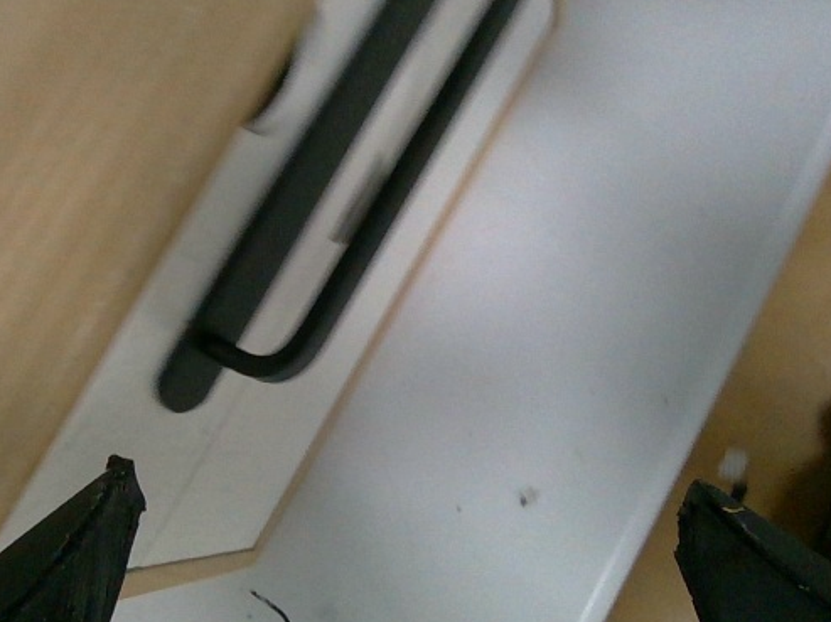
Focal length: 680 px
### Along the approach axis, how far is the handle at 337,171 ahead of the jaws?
12.4 cm.

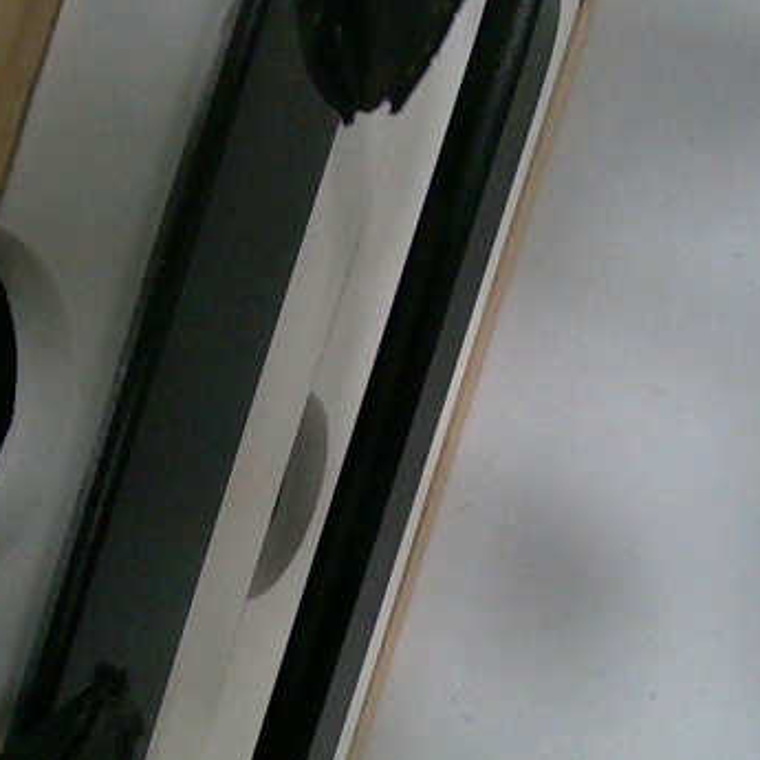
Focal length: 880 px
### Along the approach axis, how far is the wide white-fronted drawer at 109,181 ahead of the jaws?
1.9 cm.

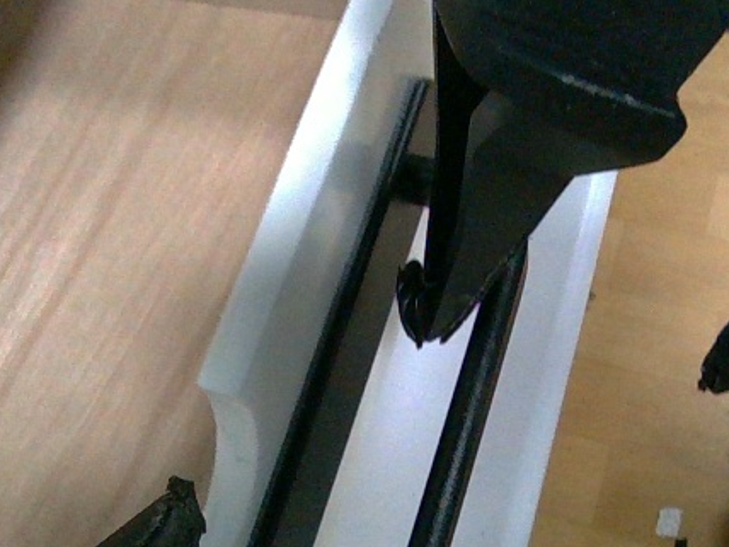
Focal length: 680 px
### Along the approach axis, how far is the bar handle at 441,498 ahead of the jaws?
2.0 cm.

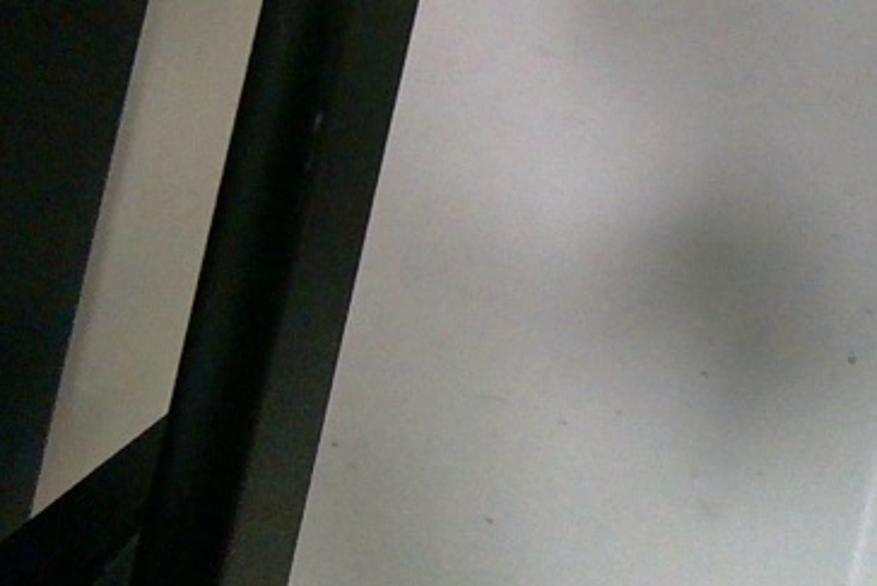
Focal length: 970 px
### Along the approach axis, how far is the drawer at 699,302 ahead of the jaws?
10.3 cm.

